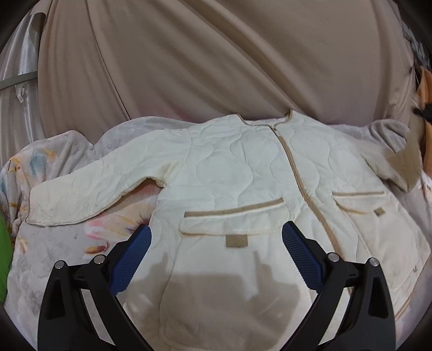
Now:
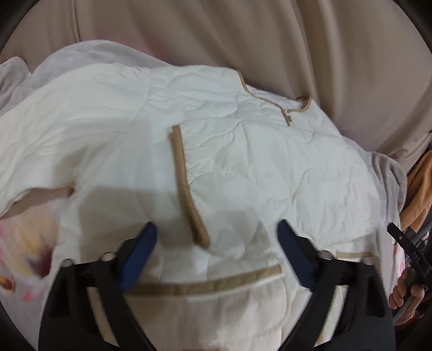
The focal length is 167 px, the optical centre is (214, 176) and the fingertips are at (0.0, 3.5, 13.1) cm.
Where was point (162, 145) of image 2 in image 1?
[206, 160]
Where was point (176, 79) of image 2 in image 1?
[203, 130]
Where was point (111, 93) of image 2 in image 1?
[172, 144]
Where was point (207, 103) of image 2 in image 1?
[224, 138]
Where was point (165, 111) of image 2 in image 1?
[203, 146]
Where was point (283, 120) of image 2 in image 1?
[271, 131]
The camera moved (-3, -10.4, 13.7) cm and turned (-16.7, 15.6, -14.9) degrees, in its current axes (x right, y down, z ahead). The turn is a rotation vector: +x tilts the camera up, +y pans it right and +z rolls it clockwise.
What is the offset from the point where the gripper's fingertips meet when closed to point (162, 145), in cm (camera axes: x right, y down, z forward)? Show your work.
Match in image 1: (206, 160)
Lens distortion: small
With the camera's turn undone = (206, 160) rotated by (16.7, -15.6, 14.9) degrees = (168, 98)
Parallax in y = 98 − 145 = -47 px
Pixels from centre = 98 − 176 = -78 px
Depth = (focal length × move down − pixels from centre × move ahead) / parallax = (167 × (-10.4) − (-78) × 13.7) / (-47) = (-1736.8 − (-1068.6)) / (-47) = -668.2 / (-47) = 14.2 cm
Right of the camera ≈ -4.6 cm
Down from the camera ≈ -2.7 cm
Offset = (right, down, depth) − fingertips = (-4.6, -2.7, 14.2) − (0.0, 3.5, 13.1) = (-4.6, -6.2, 1.1) cm
Between the fingers? no
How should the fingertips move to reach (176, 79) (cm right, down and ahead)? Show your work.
Match in image 1: (203, 130)
Lens distortion: too large to triangulate
Estimated depth ≈ 20.3 cm
Right of the camera ≈ -5.3 cm
Down from the camera ≈ -13.6 cm
Offset = (right, down, depth) − fingertips = (-5.3, -13.6, 20.3) − (0.0, 3.5, 13.1) = (-5.3, -17.1, 7.2) cm
Between the fingers? no
